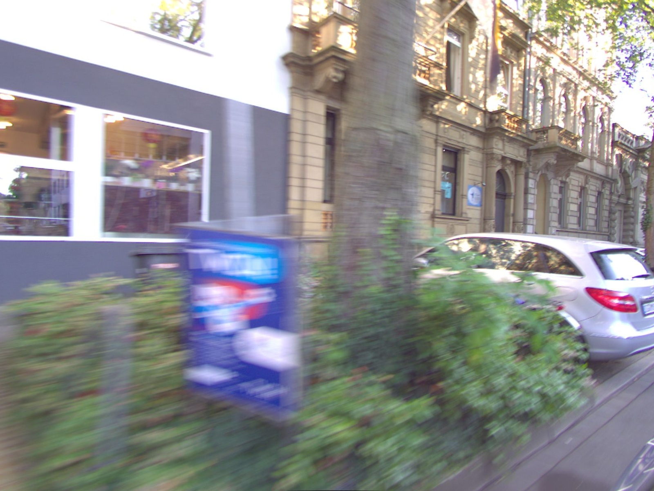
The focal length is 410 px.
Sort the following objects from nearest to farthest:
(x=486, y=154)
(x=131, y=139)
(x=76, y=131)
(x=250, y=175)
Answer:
(x=250, y=175) < (x=76, y=131) < (x=131, y=139) < (x=486, y=154)

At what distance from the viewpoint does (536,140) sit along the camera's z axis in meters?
16.2

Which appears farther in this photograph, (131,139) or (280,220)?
(131,139)

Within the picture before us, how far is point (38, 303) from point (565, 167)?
19.3 meters

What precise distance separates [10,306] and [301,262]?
3.01m

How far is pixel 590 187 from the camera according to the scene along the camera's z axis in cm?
2074

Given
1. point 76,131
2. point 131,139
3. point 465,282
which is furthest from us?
point 131,139

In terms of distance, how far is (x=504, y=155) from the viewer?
49.9 ft

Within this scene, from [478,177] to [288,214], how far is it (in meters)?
13.4

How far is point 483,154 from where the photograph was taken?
14.5 metres

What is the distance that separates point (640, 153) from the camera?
25240 mm

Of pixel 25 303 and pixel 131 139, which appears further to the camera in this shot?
pixel 131 139

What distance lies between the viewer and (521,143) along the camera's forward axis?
15334 millimetres

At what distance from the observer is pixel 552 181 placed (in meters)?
17.6

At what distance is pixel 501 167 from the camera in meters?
15.6

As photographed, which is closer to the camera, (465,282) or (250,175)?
(250,175)

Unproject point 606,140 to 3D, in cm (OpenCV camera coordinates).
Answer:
(1565, -560, 2229)

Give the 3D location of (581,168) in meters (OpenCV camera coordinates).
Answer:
(12.43, -3.62, 19.55)

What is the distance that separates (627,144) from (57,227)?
28058mm

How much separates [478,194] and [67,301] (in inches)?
537

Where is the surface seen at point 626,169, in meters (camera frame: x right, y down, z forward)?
(18.64, -4.56, 24.84)

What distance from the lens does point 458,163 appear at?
13.9m

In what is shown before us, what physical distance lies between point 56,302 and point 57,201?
4362 mm
